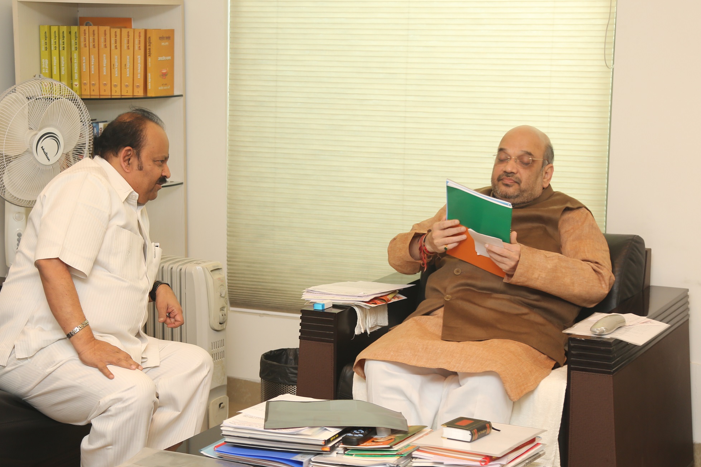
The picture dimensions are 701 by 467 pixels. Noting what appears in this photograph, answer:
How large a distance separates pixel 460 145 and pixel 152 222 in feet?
5.20

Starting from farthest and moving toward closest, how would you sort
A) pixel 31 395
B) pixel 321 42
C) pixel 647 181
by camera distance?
pixel 321 42 → pixel 647 181 → pixel 31 395

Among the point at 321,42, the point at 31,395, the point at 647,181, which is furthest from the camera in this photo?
the point at 321,42

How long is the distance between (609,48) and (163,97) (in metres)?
2.06

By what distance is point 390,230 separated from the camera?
3.54m

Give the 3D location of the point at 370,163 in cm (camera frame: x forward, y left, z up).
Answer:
(355, -9, 31)

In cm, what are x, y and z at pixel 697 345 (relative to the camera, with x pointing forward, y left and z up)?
(296, -129, -42)

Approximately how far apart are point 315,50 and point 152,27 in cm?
85

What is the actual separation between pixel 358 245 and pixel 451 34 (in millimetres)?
997

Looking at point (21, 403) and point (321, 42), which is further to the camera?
point (321, 42)

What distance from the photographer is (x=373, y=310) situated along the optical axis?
2685 millimetres

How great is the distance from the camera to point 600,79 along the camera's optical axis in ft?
10.2

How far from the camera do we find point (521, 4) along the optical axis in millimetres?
3221

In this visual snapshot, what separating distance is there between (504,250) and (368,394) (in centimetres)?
61

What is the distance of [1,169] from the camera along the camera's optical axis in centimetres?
302

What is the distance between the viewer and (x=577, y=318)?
275cm

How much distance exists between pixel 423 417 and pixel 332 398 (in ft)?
1.04

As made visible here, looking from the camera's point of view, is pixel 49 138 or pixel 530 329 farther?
pixel 49 138

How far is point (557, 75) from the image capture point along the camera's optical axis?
125 inches

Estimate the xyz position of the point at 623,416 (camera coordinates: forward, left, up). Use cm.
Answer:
(221, -76, -51)

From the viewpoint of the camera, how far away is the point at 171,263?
134 inches

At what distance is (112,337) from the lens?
2.39 metres

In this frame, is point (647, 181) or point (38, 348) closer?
point (38, 348)
